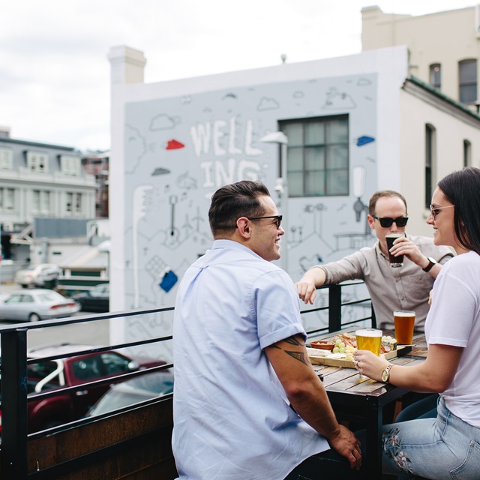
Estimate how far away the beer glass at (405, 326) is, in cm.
353.7
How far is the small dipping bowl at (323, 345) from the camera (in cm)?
346.9
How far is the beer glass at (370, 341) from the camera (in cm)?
308.8
